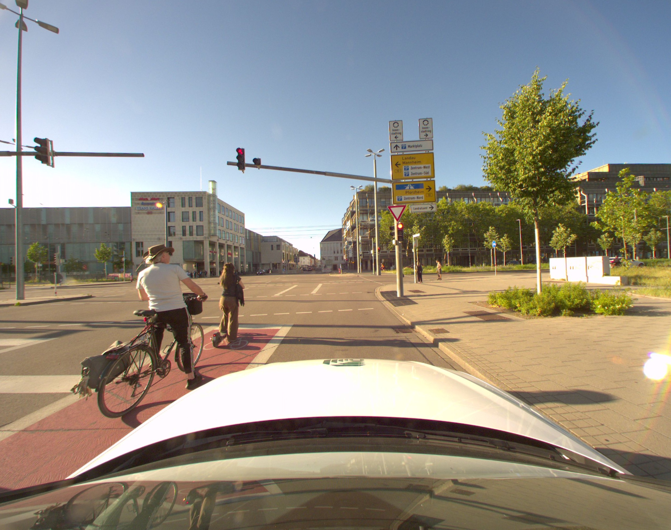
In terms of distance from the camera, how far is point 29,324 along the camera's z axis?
22.7 feet

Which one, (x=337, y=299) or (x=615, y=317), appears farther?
(x=337, y=299)

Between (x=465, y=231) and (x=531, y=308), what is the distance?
59.6m

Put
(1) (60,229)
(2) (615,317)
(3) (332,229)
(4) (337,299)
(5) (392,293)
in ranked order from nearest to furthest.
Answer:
(2) (615,317)
(4) (337,299)
(5) (392,293)
(3) (332,229)
(1) (60,229)

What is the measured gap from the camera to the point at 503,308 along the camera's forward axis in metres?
7.29

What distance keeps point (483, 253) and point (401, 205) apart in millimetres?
67868

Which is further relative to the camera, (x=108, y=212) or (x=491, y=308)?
(x=108, y=212)

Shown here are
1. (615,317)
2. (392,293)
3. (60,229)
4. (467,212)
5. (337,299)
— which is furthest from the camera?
(60,229)

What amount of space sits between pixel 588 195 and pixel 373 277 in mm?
78712

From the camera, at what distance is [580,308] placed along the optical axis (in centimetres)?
652

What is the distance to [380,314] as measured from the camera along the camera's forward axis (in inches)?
295

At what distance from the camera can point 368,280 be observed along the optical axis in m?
23.2

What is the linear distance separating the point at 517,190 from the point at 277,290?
12.8 meters

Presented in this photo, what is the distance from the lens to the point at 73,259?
2202 inches

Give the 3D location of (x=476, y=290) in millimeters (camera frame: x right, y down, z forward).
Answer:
(6576, 1276, 12089)

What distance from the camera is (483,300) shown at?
28.8 ft

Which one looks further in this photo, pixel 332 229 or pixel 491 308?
pixel 332 229

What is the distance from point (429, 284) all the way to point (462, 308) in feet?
29.5

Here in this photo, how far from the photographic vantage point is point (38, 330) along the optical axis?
622 cm

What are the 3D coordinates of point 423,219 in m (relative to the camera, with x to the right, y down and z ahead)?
(22.19, -11.53, 66.89)

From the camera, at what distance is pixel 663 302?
22.3 feet

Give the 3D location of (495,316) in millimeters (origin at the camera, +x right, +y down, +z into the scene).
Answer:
(3900, 1318, 6296)

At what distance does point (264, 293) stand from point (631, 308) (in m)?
13.8
